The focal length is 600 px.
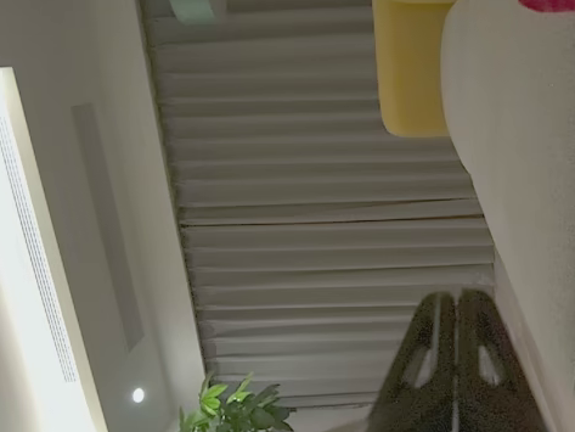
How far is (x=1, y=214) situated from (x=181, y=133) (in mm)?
1134

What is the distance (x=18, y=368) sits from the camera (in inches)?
128.45

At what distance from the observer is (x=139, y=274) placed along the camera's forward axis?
422.0 cm

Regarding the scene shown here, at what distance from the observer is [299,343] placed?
4223 mm

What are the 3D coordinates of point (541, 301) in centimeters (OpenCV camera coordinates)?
(28.7, 9.7, 64.3)

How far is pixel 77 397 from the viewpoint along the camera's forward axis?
3.560 metres

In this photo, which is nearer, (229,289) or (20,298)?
(20,298)

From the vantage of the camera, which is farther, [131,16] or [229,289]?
[229,289]

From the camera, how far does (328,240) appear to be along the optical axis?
3.968 metres

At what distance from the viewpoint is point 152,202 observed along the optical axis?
407.5cm

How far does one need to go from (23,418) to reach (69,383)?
32.7 centimetres

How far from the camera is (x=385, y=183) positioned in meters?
3.782

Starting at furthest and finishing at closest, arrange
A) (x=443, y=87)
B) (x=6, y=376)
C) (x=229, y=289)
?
(x=229, y=289) > (x=6, y=376) > (x=443, y=87)

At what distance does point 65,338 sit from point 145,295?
84.9cm

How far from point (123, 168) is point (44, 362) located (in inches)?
48.58

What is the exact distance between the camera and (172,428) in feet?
14.551

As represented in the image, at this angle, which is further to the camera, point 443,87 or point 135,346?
point 135,346

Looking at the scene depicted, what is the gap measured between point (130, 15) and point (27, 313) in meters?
1.715

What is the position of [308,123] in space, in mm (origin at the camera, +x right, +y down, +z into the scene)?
(135, -559, 3784)

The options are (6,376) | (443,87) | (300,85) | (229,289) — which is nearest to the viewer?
(443,87)

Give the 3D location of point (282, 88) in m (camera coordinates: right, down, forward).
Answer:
(-0.013, -0.755, 3.758)

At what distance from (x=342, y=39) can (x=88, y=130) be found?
1.513 meters

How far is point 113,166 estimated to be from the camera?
158.06 inches
